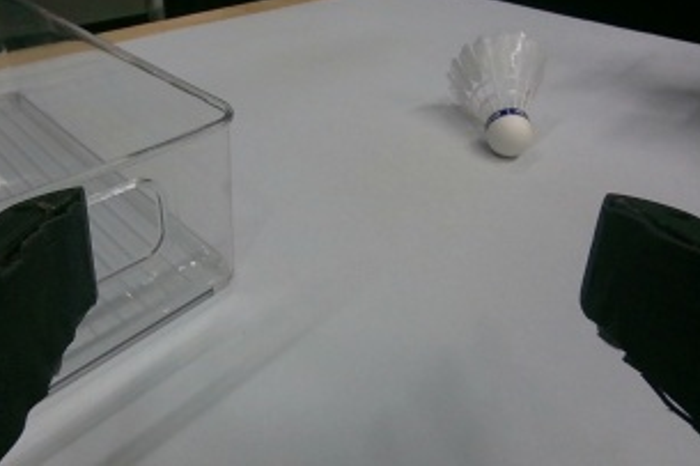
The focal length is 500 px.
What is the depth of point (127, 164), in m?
0.148
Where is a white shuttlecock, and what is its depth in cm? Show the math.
Location: (496, 74)
Opposite edges: (451, 84), (531, 97)
Apparent span = sqrt((531 - 451)**2 + (97 - 84)**2) = 81 px
True span ~ 5.1 cm
Distance from the camera = focal length * true span / apparent span = 500 * 5.1 / 81 = 31.5 cm
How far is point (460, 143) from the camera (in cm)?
32.5
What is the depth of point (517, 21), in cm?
56.8
